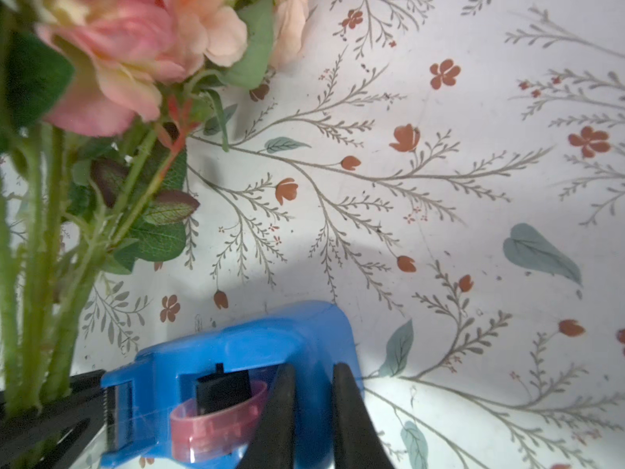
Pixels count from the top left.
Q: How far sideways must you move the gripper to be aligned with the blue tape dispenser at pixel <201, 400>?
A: Roughly 0.041 m to the left.
